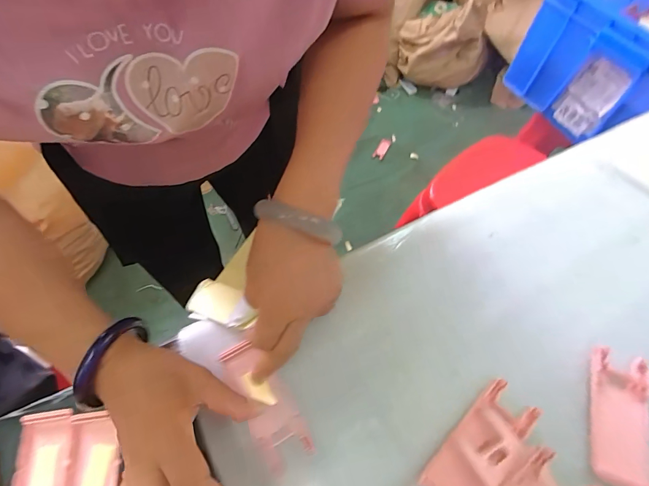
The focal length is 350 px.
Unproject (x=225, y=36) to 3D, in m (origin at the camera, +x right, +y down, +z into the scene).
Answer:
(-0.065, -0.134, 0.224)

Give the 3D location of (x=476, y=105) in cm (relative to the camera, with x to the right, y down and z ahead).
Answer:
(63.8, -58.5, 153.9)

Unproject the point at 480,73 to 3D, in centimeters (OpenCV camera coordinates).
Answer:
(67.4, -74.3, 159.0)

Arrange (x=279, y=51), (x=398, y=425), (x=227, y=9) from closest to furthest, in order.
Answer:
(x=227, y=9) → (x=279, y=51) → (x=398, y=425)

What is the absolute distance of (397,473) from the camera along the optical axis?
26.3 centimetres

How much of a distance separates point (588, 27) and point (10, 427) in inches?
40.64

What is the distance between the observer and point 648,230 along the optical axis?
1.228 ft

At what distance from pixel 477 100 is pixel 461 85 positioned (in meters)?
0.103

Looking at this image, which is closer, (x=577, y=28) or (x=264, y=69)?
(x=264, y=69)

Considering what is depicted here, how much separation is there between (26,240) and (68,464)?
0.180 meters

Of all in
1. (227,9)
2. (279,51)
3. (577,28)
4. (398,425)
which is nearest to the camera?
(227,9)

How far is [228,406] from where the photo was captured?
10.26 inches

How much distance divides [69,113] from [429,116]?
4.998 feet

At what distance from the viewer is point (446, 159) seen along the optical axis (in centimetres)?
138.1

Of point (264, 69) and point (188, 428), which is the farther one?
point (264, 69)

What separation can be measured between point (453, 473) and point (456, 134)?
141.3 cm

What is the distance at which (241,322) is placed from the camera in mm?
289

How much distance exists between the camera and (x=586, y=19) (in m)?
0.697

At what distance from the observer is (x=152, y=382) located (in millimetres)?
234

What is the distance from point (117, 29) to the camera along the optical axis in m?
0.201

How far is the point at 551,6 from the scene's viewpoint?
750 mm

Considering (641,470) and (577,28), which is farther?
(577,28)

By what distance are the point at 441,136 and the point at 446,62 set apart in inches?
13.20
